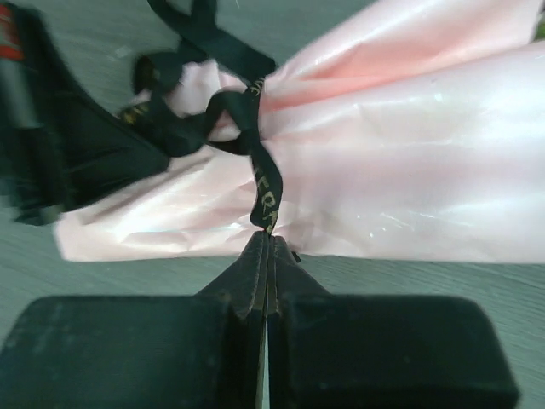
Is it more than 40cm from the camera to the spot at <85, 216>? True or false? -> False.
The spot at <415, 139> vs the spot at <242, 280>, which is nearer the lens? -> spot at <242, 280>
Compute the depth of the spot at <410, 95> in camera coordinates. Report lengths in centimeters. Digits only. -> 19.8
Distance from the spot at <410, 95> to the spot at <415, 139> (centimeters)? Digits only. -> 2.6
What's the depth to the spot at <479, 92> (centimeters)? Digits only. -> 19.3
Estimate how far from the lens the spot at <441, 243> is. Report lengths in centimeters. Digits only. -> 20.1
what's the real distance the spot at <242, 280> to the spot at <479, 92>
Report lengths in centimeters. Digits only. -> 18.5
